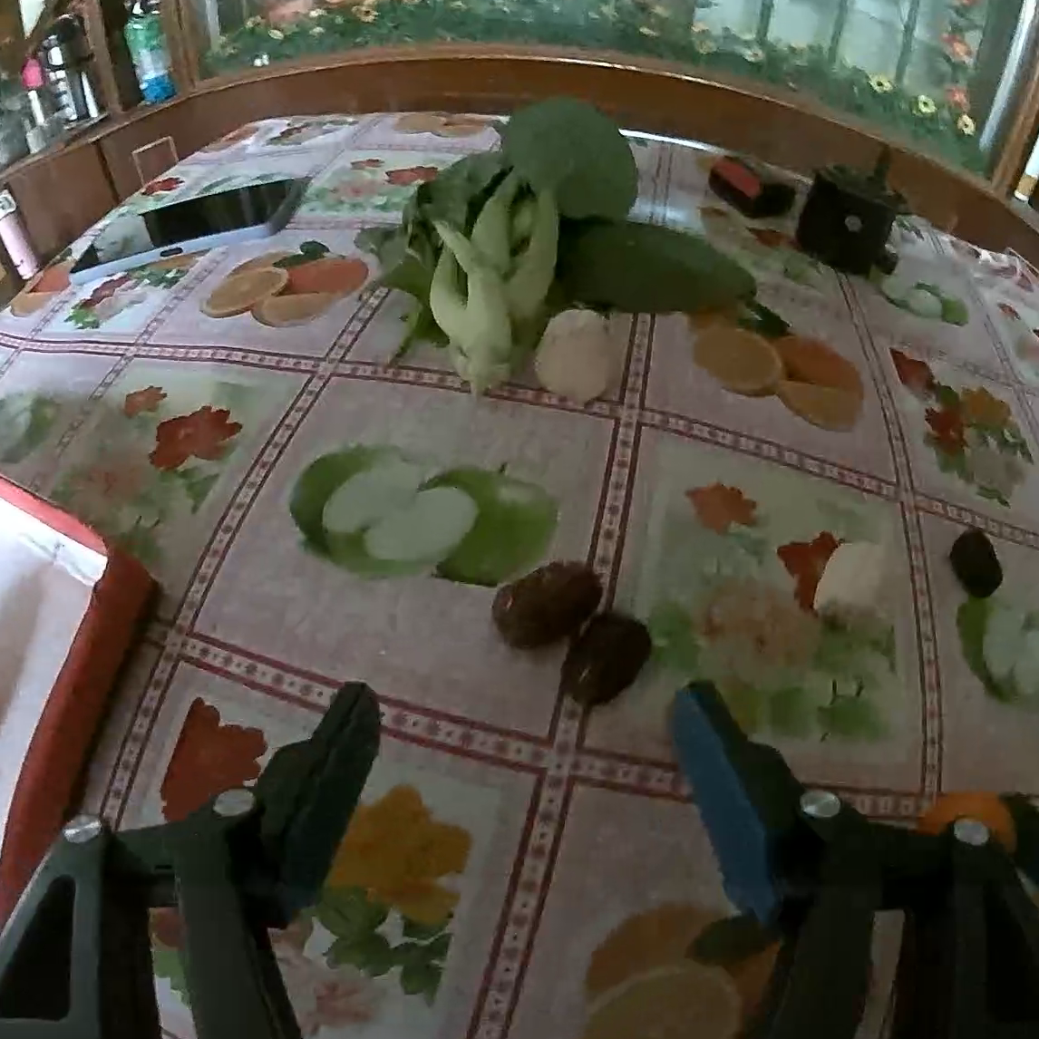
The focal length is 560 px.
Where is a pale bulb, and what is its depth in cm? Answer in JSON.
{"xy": [579, 354], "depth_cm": 18.3}
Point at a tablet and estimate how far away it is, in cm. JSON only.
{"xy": [217, 217], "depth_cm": 27.1}
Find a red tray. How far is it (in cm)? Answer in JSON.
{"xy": [108, 638], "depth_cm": 12.5}
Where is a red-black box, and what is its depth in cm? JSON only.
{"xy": [747, 182], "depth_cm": 28.9}
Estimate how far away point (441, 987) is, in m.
0.10
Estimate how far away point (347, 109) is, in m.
0.83
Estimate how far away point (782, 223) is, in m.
0.30
